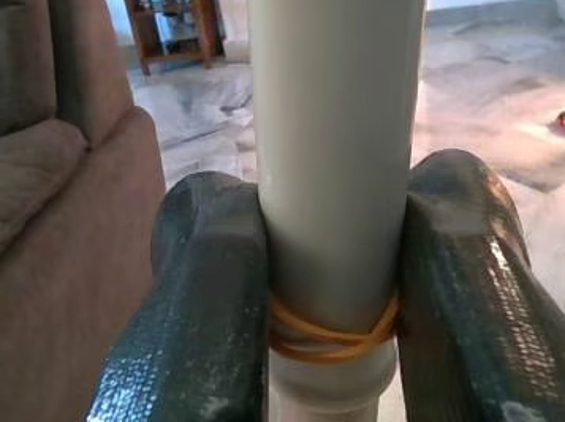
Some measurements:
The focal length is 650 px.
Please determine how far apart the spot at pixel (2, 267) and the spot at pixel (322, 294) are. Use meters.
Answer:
Roughly 0.80 meters.
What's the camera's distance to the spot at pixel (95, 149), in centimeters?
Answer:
I'd say 102 centimeters.
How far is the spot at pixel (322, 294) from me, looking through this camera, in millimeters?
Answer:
It's 88 millimeters away.
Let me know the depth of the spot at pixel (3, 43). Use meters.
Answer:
Somewhere near 0.88 meters.
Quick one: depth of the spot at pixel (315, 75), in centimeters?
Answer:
Around 7 centimeters.
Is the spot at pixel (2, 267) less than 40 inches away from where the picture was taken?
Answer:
Yep.
